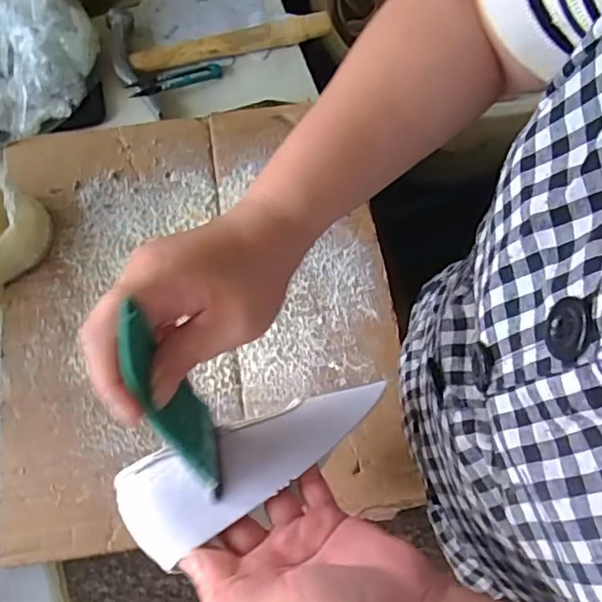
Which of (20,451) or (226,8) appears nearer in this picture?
(20,451)

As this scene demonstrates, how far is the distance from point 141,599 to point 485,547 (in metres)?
0.28

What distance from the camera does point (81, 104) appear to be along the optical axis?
59.7cm

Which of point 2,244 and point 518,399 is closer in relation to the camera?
point 518,399

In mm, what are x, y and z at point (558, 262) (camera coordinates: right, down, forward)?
(104, -16, 233)

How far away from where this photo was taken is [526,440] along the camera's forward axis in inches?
9.65

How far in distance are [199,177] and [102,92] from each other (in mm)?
164

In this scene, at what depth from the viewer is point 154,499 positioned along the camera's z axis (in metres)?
0.33

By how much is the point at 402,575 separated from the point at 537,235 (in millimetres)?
174

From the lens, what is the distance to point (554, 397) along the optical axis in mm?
223

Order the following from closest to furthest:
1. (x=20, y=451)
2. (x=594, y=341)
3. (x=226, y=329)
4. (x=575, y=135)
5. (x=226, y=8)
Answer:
1. (x=594, y=341)
2. (x=575, y=135)
3. (x=226, y=329)
4. (x=20, y=451)
5. (x=226, y=8)

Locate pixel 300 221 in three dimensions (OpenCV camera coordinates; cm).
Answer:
(0.0, -4.2, 30.2)

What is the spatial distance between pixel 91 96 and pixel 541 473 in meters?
0.56

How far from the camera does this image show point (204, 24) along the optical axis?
0.64m

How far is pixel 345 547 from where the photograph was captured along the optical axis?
12.08 inches

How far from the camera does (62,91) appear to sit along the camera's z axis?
580mm

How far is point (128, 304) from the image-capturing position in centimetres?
24.8

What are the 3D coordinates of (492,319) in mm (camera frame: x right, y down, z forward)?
(87, 8, 261)

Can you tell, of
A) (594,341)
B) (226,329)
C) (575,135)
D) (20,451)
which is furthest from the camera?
(20,451)

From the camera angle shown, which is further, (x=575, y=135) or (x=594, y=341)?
(x=575, y=135)

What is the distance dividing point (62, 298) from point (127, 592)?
253mm

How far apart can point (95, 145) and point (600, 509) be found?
53.0 cm

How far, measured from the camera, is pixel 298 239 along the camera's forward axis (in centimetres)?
30.3
